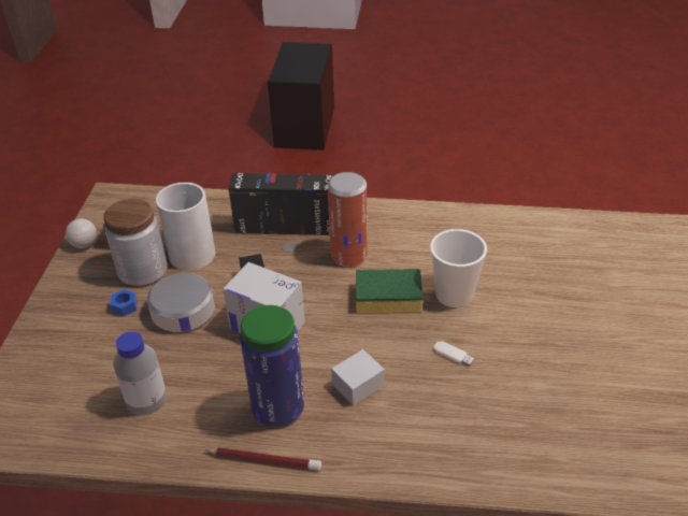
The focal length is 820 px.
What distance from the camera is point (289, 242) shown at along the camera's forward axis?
3.999 feet

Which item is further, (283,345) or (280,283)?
(280,283)

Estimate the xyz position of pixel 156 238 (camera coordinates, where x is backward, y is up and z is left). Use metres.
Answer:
(-1.127, 0.027, 0.255)

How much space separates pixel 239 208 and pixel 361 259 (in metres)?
0.20

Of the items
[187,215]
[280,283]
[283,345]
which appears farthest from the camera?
[187,215]

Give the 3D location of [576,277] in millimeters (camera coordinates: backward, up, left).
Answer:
(-1147, -28, -331)

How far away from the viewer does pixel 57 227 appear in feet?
8.01

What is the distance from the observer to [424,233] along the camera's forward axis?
1229 millimetres

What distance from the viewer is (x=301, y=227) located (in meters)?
1.22

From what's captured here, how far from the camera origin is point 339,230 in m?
1.13

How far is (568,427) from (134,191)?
2.515ft

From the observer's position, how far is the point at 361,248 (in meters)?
1.16

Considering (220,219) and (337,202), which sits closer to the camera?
(337,202)

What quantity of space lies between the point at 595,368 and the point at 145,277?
61.5 centimetres

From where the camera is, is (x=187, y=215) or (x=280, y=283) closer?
(x=280, y=283)

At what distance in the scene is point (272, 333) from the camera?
0.88 metres

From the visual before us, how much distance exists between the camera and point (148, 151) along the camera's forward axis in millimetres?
2728

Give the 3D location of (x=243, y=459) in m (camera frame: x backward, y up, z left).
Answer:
(-0.935, -0.229, 0.114)

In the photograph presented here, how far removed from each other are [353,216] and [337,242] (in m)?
0.06

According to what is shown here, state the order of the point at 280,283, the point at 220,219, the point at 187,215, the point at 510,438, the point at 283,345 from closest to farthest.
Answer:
the point at 283,345, the point at 510,438, the point at 280,283, the point at 187,215, the point at 220,219

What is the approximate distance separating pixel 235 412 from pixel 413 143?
1862mm

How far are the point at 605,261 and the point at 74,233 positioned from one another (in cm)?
76.7

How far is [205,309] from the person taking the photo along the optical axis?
1.09 meters
